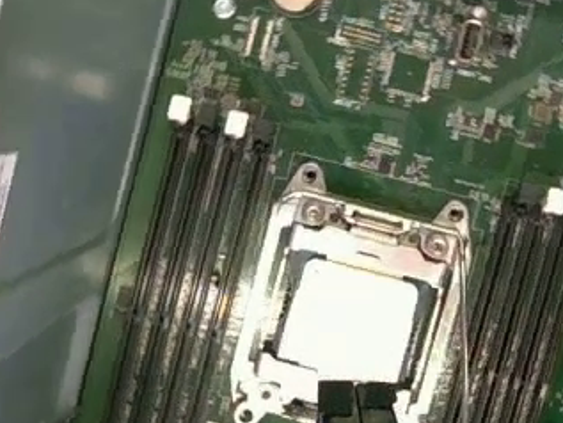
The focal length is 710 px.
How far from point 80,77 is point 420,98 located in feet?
0.408

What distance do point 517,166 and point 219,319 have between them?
4.90 inches

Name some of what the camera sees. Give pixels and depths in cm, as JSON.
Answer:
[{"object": "lowered silvery frame cover", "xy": [267, 320], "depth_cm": 26.7}]

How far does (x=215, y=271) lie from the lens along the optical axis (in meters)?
0.267

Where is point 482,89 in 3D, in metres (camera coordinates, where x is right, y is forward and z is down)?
(0.074, 0.254, -0.045)

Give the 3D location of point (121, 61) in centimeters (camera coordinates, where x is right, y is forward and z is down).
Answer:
(-5.0, 22.0, -4.7)

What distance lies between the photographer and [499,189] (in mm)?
258

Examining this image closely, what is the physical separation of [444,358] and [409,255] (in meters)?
0.042

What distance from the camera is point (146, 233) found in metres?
0.265

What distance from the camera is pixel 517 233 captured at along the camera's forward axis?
0.257 metres

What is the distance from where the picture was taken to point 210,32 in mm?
258

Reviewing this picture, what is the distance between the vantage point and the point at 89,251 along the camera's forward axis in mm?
244

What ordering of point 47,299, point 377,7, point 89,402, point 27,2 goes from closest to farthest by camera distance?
point 27,2, point 47,299, point 377,7, point 89,402

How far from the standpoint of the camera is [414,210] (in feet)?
0.857

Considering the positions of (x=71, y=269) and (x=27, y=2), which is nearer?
(x=27, y=2)

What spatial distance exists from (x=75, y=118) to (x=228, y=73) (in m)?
0.079

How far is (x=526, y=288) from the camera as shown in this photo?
26.0 centimetres

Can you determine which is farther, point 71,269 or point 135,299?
point 135,299
